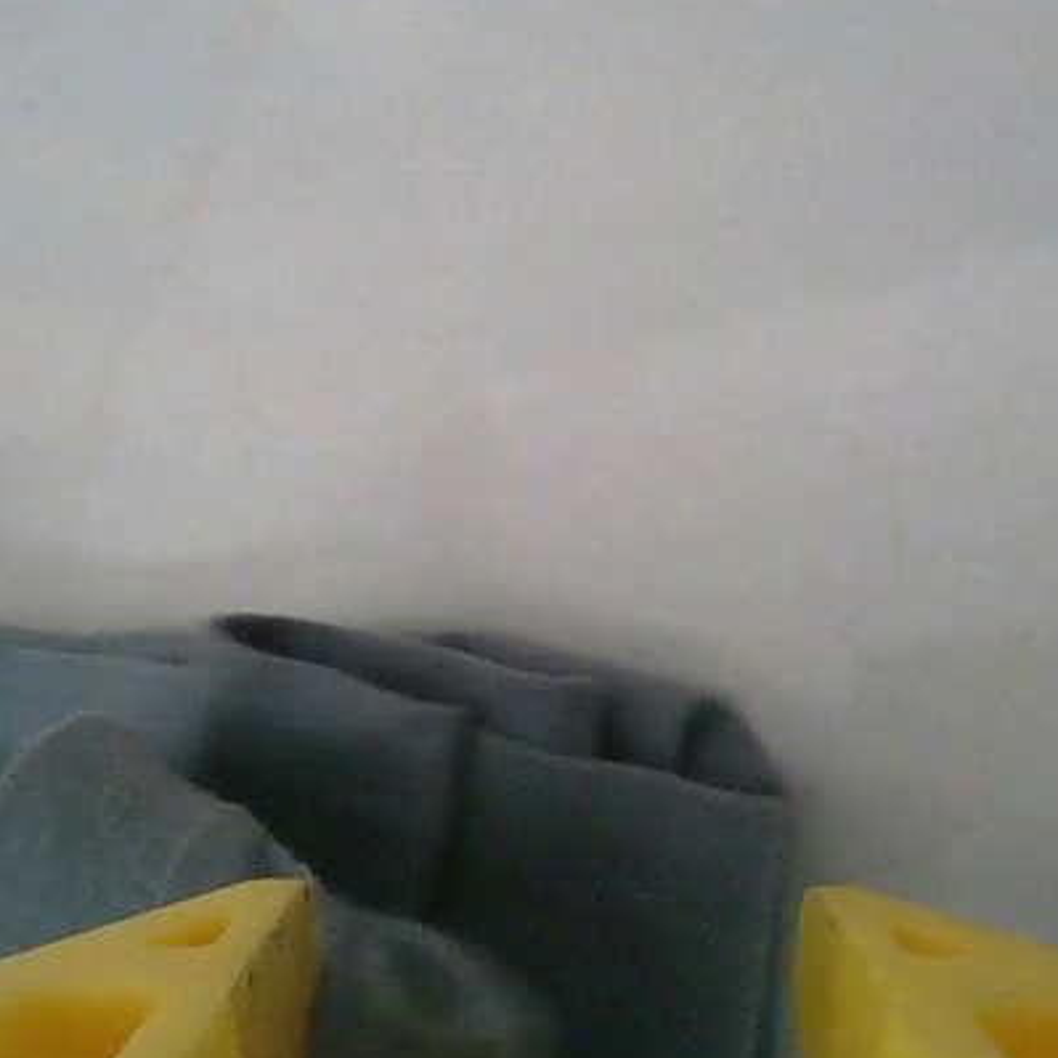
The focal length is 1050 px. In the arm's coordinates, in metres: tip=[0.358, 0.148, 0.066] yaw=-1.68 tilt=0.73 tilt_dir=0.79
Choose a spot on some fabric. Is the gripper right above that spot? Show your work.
Fabric: pixel (568, 812)
Where the gripper would land: (770, 814)
Error right in the image ~ -0.027 m
Error up in the image ~ -0.003 m
Image right, in the arm's axes = (cos(yaw), sin(yaw)) = (cos(-1.68), sin(-1.68)) = (-0.109, -0.994)
Image up, in the arm's axes = (-sin(yaw), cos(yaw)) = (0.994, -0.109)
Move = error right * image right + error up * image up = -0.027 * (-0.109, -0.994) + (-0.003) * (0.994, -0.109) = (0.000, 0.027) m
Target = tip + move = (0.358, 0.148) + (0.000, 0.027) = (0.358, 0.175) m
Length of the move = sqrt(0.000**2 + 0.027**2) = 0.027 m
Lined up (within 0.02 m)? 0.027 >= 0.02, so no
